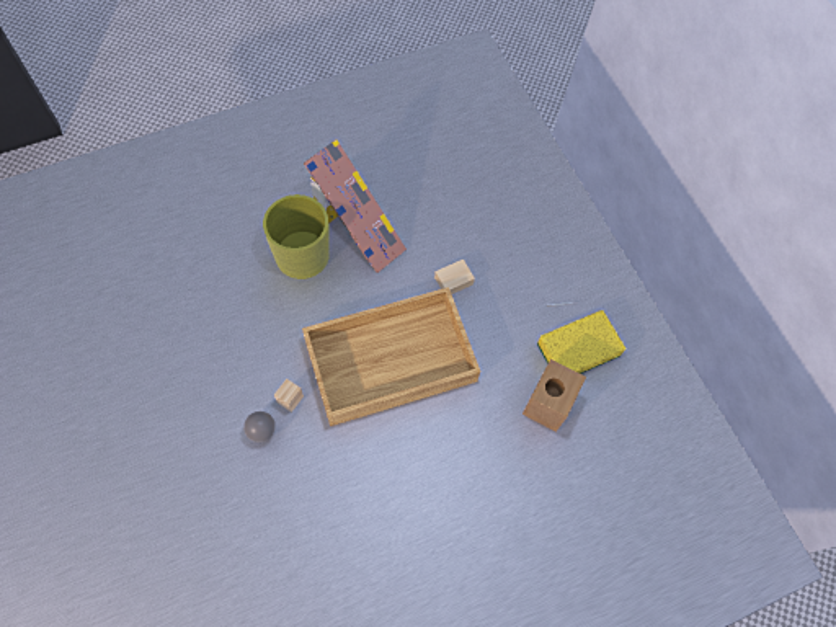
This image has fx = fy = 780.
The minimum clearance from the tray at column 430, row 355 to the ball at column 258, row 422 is 0.071 m.
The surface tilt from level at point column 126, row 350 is 0 degrees.
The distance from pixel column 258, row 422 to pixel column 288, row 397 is 0.052 m.
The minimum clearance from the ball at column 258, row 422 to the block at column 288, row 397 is 0.023 m.
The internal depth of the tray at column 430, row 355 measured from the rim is 0.037 m.
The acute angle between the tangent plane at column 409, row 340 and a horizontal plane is 0 degrees.
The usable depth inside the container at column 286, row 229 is 0.092 m.
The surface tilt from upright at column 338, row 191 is 50 degrees.
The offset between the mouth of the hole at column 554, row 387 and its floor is 0.032 m.
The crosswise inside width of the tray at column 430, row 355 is 0.126 m.
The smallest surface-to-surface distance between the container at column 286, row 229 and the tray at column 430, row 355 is 0.094 m.
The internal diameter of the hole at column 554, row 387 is 0.027 m.
